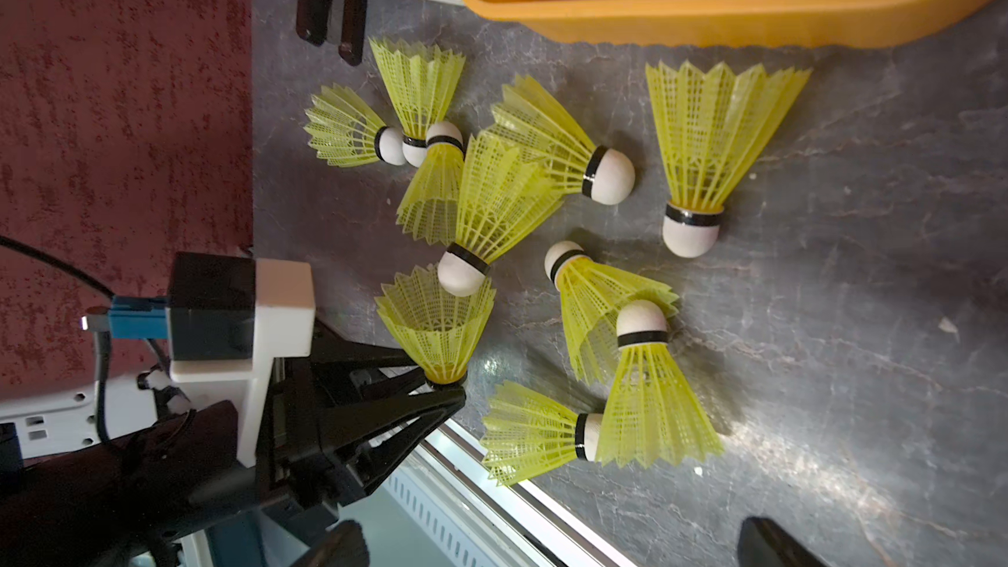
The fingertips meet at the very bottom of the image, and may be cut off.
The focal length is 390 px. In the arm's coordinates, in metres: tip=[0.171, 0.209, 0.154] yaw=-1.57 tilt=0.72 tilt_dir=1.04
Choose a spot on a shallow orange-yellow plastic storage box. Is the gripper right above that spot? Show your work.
Shallow orange-yellow plastic storage box: at (648, 12)
Going straight down, the gripper lands at: (698, 413)
Offset right in the picture ≈ -0.014 m
Offset up in the picture ≈ 0.151 m
Picture right, in the arm's axes = (cos(yaw), sin(yaw)) = (cos(-1.57), sin(-1.57)) = (0.001, -1.000)
Picture up, in the arm's axes = (-sin(yaw), cos(yaw)) = (1.000, 0.001)
Move = offset right * picture right + offset up * picture up = -0.014 * (0.001, -1.000) + 0.151 * (1.000, 0.001) = (0.151, 0.014) m
New position = tip + move = (0.171, 0.209) + (0.151, 0.014) = (0.322, 0.223) m
Length of the move = sqrt(0.151^2 + 0.014^2) = 0.152 m
Lined up (within 0.02 m)? 0.152 >= 0.02, so no
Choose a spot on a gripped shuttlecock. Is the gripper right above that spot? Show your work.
Gripped shuttlecock: at (718, 112)
Going straight down, the gripper lands at: (698, 413)
Offset right in the picture ≈ 0.008 m
Offset up in the picture ≈ 0.118 m
Picture right, in the arm's axes = (cos(yaw), sin(yaw)) = (cos(-1.57), sin(-1.57)) = (0.001, -1.000)
Picture up, in the arm's axes = (-sin(yaw), cos(yaw)) = (1.000, 0.001)
Move = offset right * picture right + offset up * picture up = 0.008 * (0.001, -1.000) + 0.118 * (1.000, 0.001) = (0.118, -0.008) m
New position = tip + move = (0.171, 0.209) + (0.118, -0.008) = (0.289, 0.201) m
Length of the move = sqrt(0.118^2 + (-0.008)^2) = 0.118 m
Lined up (within 0.02 m)? 0.118 >= 0.02, so no
